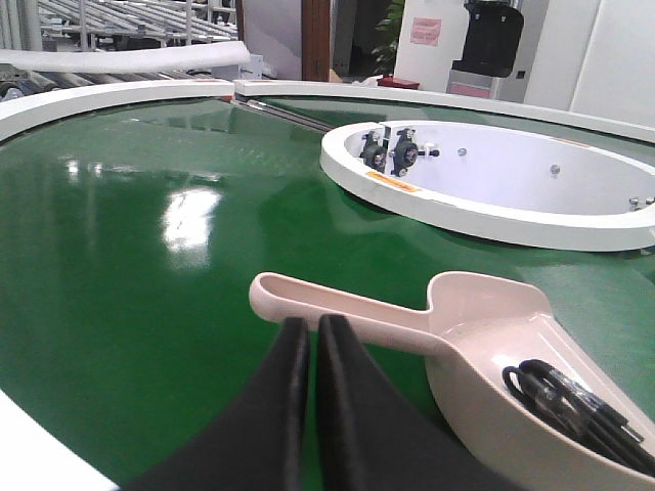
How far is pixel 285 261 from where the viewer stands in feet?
1.706

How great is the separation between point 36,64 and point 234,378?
1.565m

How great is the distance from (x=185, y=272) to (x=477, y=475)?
0.427 meters

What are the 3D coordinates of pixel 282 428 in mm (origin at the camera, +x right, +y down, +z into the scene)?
(-5, 32, 79)

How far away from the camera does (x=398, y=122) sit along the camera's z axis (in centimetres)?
109.9

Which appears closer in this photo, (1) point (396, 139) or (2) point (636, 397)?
(2) point (636, 397)

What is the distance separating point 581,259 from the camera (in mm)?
595

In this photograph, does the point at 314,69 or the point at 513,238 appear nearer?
the point at 513,238

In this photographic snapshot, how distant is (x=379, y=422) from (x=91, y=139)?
0.876 meters

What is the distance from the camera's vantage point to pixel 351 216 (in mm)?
655

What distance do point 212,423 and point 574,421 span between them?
31.5cm

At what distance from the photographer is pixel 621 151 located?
126.5 centimetres

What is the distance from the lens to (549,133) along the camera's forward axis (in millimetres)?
1409

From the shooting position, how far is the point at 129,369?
1.139 feet

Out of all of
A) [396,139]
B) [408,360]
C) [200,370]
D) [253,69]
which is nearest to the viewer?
[200,370]

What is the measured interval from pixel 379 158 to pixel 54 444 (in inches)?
32.51

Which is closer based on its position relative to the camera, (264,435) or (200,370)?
(264,435)

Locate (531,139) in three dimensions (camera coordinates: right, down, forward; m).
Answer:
(0.474, -0.180, 1.101)

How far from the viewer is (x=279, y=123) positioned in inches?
44.76

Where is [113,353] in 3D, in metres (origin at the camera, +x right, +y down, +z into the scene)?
(-0.141, 0.093, 0.360)

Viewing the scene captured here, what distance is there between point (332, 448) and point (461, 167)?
3.688 feet

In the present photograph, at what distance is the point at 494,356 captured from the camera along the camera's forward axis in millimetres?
403

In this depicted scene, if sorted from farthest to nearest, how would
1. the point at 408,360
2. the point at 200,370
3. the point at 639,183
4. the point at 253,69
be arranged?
1. the point at 253,69
2. the point at 639,183
3. the point at 408,360
4. the point at 200,370
